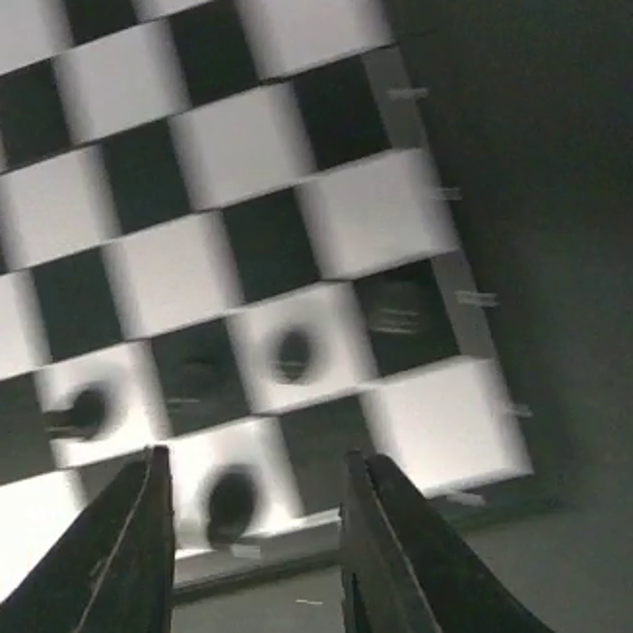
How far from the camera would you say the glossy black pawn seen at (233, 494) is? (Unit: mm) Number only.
215

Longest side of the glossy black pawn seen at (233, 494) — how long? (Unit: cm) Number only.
2.0

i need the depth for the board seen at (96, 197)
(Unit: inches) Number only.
9.3

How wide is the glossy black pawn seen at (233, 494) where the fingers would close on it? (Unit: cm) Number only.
1.4

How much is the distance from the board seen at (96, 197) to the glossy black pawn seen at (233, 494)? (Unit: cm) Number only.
9.8

